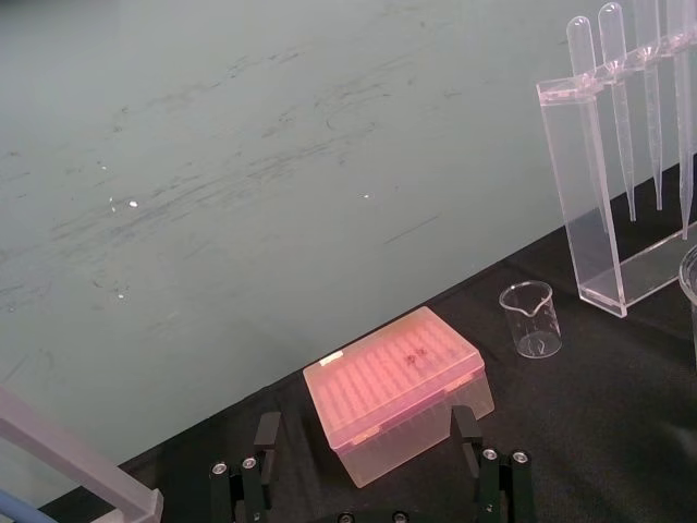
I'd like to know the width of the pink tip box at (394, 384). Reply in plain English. It measures about 11.6 cm.
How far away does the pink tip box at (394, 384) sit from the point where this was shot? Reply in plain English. Its depth is about 30.0 cm.
